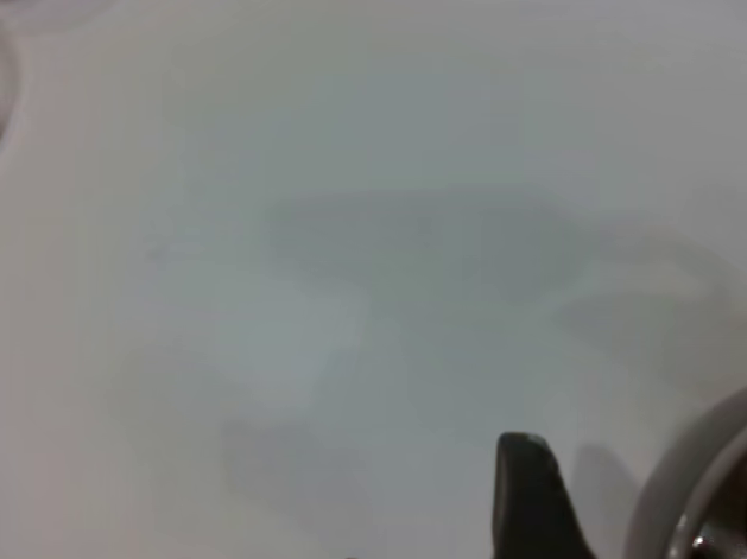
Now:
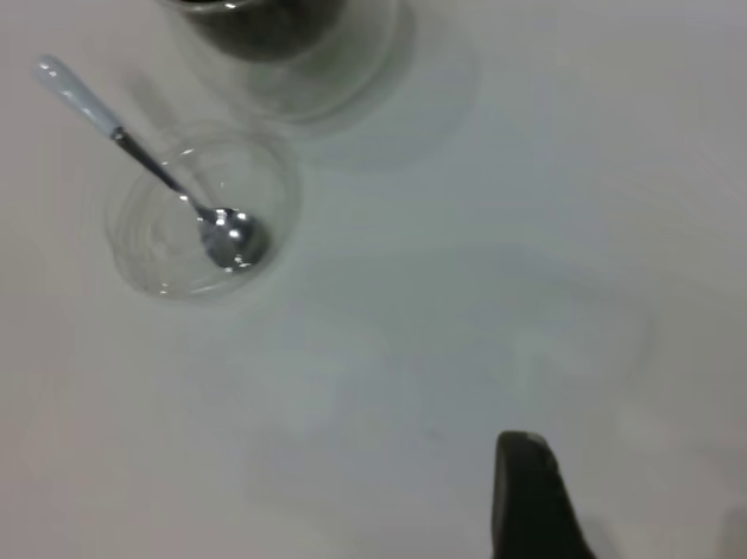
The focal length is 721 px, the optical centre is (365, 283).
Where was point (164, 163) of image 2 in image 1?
out of view
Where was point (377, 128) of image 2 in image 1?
out of view
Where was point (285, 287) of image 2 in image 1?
[14, 158]
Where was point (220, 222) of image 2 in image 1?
out of view
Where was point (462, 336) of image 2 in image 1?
[171, 153]
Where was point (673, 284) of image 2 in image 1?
[338, 48]
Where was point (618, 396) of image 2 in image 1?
[303, 164]
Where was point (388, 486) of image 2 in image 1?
[126, 305]
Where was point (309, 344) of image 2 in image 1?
[42, 204]
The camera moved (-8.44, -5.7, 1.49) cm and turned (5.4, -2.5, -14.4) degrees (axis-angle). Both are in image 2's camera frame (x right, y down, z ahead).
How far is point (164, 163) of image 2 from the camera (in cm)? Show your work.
In image 1: out of view, so can't triangulate
Depth by eye: about 34.9 cm
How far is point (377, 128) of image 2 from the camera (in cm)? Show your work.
In image 1: out of view, so can't triangulate
Depth by eye: about 31.7 cm
